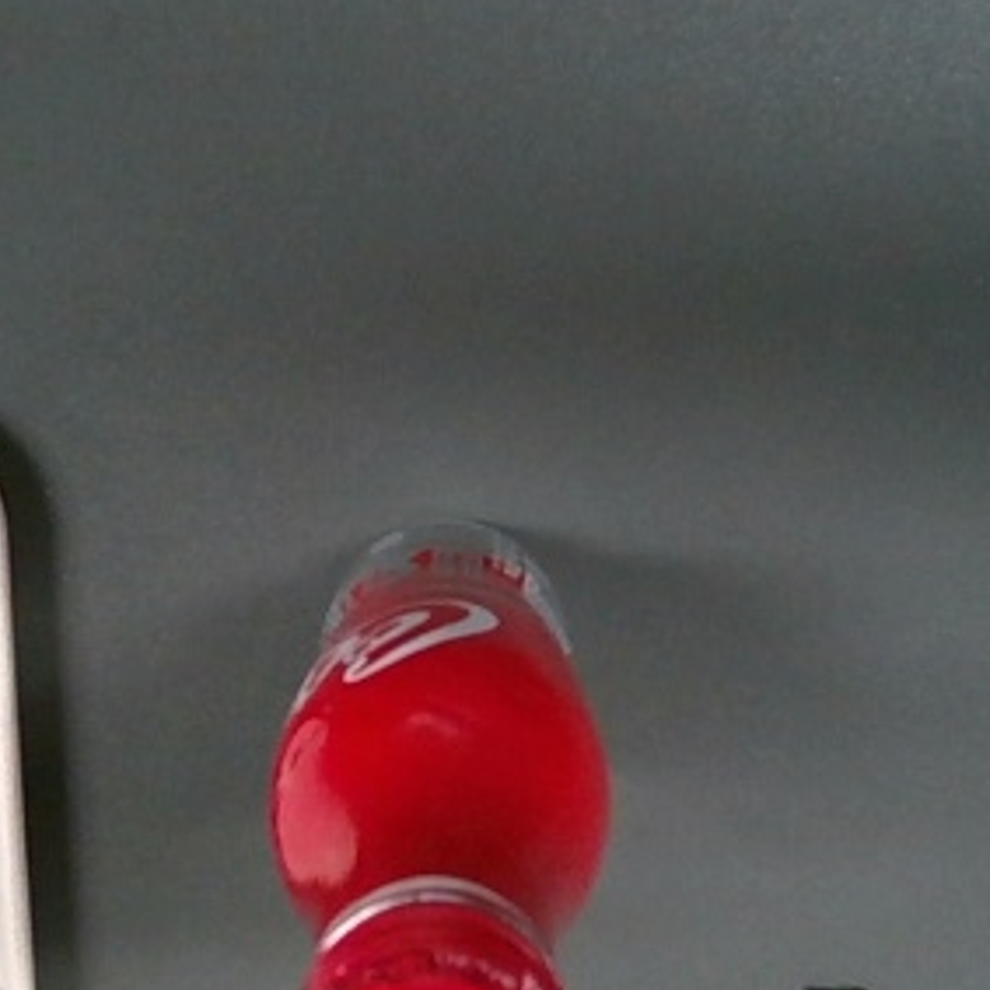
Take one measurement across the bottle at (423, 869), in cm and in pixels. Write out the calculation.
Physical span ≈ 4.3 cm
Endpoints: (281, 869), (596, 869)
Span in the image = 596 - 281 = 315 px
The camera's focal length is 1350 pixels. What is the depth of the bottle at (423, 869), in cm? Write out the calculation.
Distance from the camera = focal length · physical span / span in the image = 1350 · 4.3 / 315 = 18.4 cm
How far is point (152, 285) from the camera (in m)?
0.284
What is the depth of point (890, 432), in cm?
29.7
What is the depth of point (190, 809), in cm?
30.7
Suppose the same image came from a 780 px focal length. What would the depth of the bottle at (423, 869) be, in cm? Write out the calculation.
Distance from the camera = focal length · physical span / span in the image = 780 · 4.3 / 315 = 10.6 cm
